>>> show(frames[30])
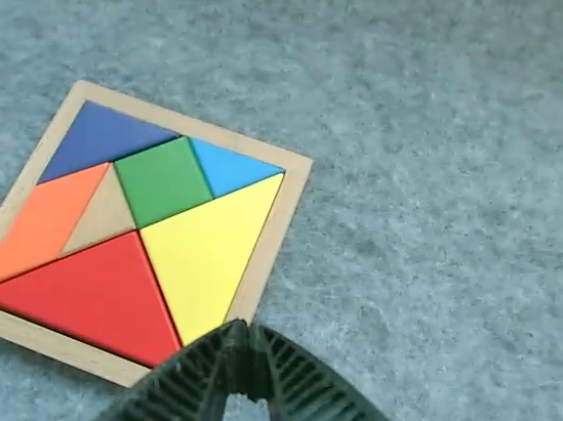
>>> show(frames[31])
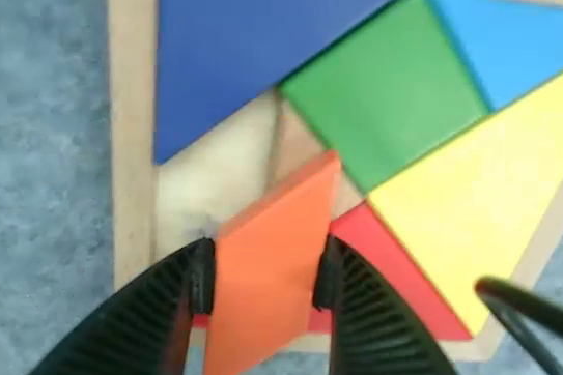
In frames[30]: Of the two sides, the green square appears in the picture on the left.
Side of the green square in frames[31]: right.
